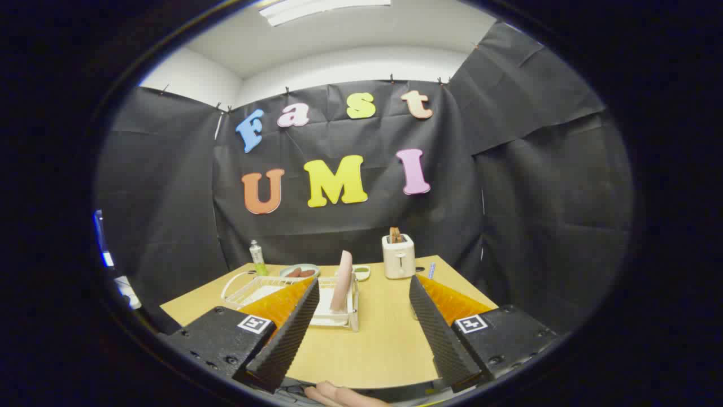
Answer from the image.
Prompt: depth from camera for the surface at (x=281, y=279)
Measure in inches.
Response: About 24.1 inches.

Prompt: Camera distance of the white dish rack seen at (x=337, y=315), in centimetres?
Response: That's 36.0 centimetres.

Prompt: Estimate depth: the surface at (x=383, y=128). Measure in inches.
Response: Close to 40.3 inches.

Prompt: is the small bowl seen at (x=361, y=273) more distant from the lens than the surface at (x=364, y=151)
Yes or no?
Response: No.

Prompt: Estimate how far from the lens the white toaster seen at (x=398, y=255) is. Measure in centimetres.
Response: Looks like 68.9 centimetres.

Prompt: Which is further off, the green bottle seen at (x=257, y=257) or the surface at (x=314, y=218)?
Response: The surface at (x=314, y=218) is deeper.

